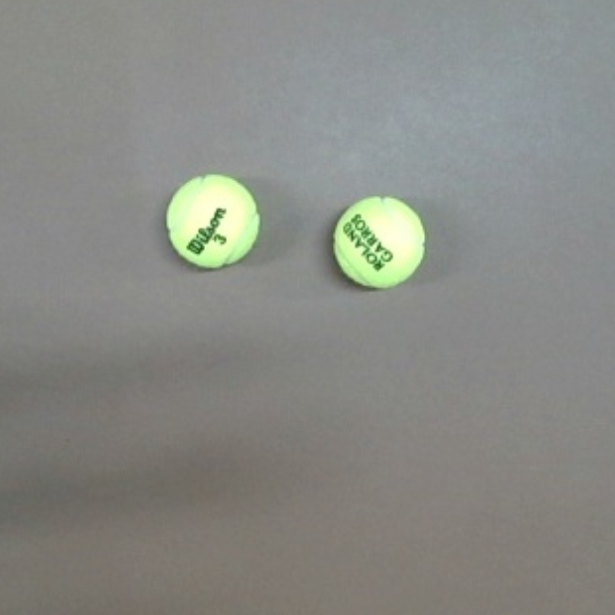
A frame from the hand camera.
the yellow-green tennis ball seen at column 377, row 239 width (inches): 2.6
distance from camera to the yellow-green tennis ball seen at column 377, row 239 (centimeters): 55.2
